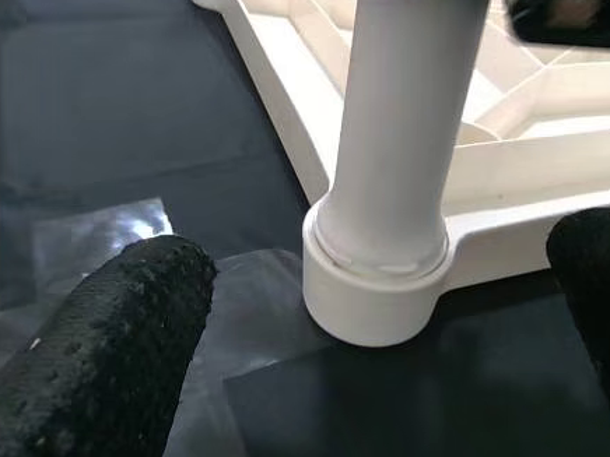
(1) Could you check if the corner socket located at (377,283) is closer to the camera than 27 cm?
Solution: yes
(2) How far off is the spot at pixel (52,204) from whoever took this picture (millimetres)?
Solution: Depth: 278 mm.
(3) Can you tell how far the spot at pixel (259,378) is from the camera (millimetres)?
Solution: Depth: 207 mm.
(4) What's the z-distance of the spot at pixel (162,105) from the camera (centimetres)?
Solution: Maybe 34.3 cm.
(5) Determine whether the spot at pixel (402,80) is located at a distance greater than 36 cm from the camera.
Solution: no
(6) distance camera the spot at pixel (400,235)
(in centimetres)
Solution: Depth: 18.5 cm.
